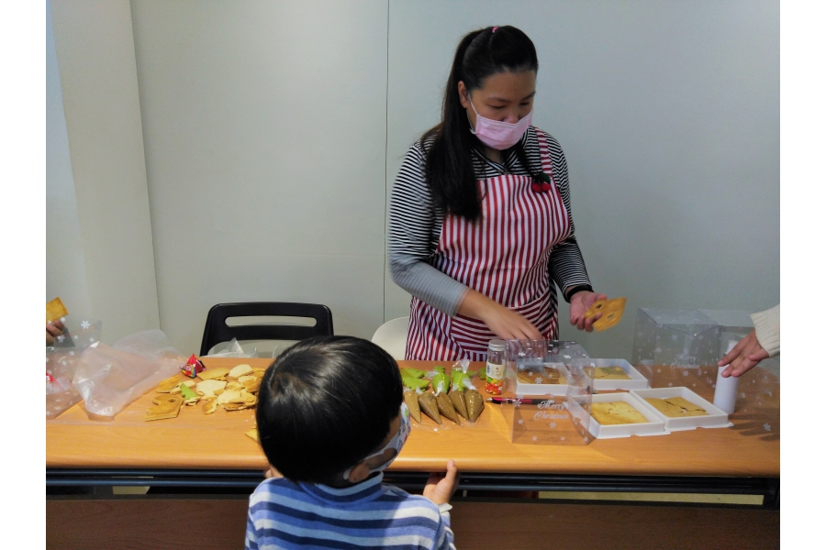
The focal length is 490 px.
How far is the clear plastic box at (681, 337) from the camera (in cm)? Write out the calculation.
Edge pixels: (633, 336), (720, 340)
Real size ≈ 26.6 cm
Size in pixels = √((720 - 633)² + (340 - 336)²) = 87 px
Depth = focal length × real size / size in pixels = 490 × 26.6 / 87 = 149.8 cm
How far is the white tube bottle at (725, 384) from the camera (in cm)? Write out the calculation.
Edge pixels: (733, 339), (723, 411)
Real size ≈ 19.5 cm
Size in pixels = √((733 - 723)² + (411 - 339)²) = 73 px
Depth = focal length × real size / size in pixels = 490 × 19.5 / 73 = 130.9 cm
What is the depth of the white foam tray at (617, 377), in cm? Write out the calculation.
Edge pixels: (593, 382), (647, 380)
Real size ≈ 16.1 cm
Size in pixels = √((647 - 593)² + (382 - 380)²) = 54 px
Depth = focal length × real size / size in pixels = 490 × 16.1 / 54 = 146.1 cm
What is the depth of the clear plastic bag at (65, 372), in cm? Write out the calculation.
Edge pixels: (80, 320), (50, 418)
Real size ≈ 29.3 cm
Size in pixels = √((80 - 50)² + (418 - 320)²) = 102 px
Depth = focal length × real size / size in pixels = 490 × 29.3 / 102 = 140.8 cm
